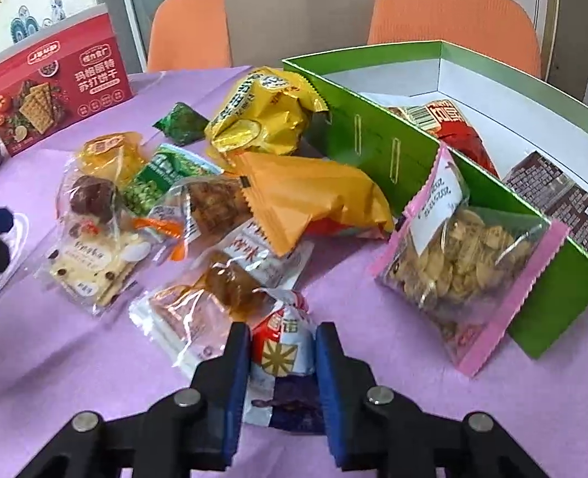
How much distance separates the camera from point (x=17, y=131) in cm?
36.9 centimeters.

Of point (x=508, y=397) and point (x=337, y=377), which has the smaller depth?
Point (x=337, y=377).

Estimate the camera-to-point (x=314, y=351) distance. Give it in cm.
11.3 centimeters.

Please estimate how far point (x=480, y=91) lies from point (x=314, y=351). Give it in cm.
34.1 centimeters.

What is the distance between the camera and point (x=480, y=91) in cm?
30.4 centimeters.

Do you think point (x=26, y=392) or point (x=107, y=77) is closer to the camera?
Point (x=26, y=392).

